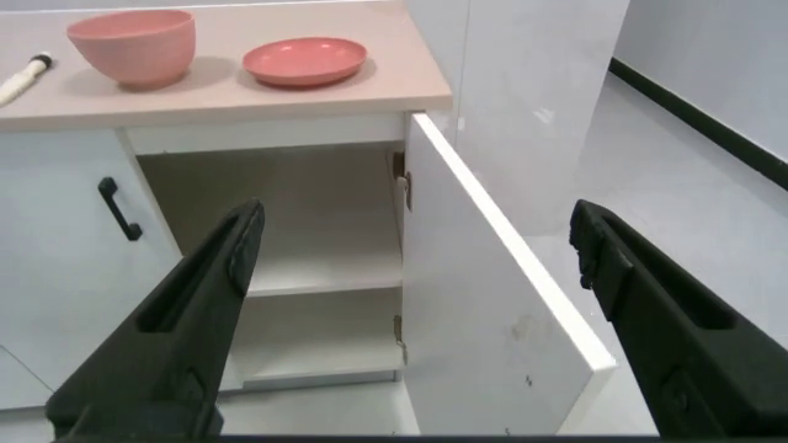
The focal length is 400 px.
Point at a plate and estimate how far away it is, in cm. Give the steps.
Position in the image: (313, 60)
Endpoints: (246, 69), (366, 55)
Apparent size = √((366 - 246)² + (69 - 55)²) = 121 px
Physical size ≈ 16.2 cm
Depth = focal length × physical size / apparent size = 400 × 16.2 / 121 = 53.6 cm
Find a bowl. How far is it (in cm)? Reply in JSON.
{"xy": [136, 43], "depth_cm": 45.9}
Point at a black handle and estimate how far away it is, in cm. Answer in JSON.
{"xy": [107, 186], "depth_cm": 52.6}
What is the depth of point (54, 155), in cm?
50.1
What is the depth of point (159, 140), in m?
0.50
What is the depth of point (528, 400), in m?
0.30
